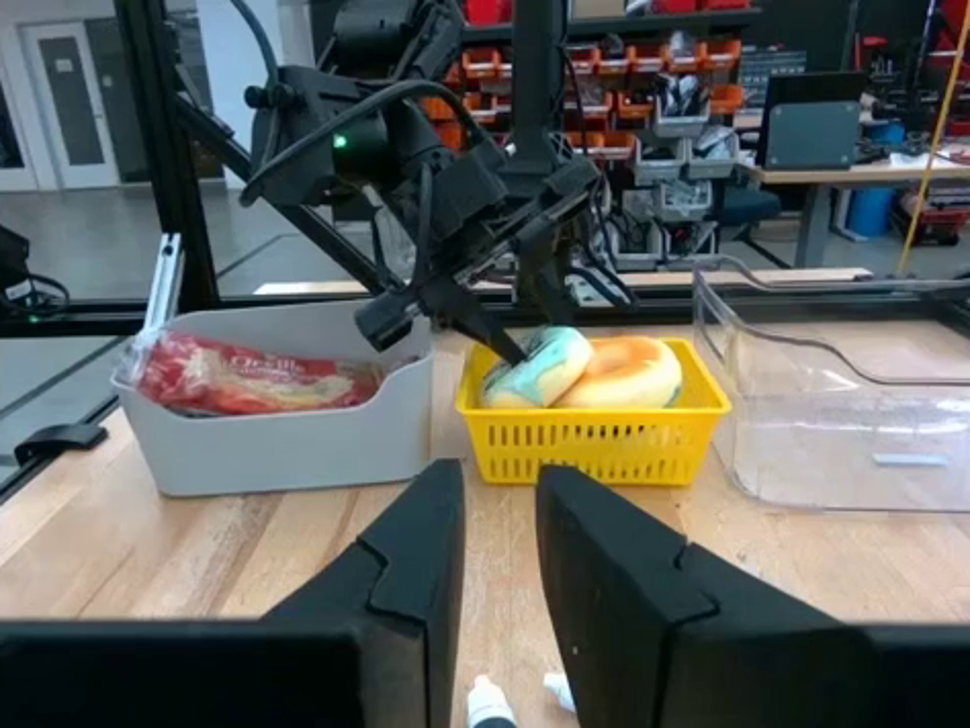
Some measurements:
1. Are the fingertips left or right of the basket @ 596,434 from this viewpoint?
left
2. Does the gripper lie to the left of the blue donut?
yes
